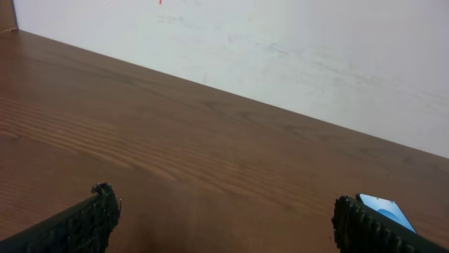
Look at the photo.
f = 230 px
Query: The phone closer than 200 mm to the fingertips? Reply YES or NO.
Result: NO
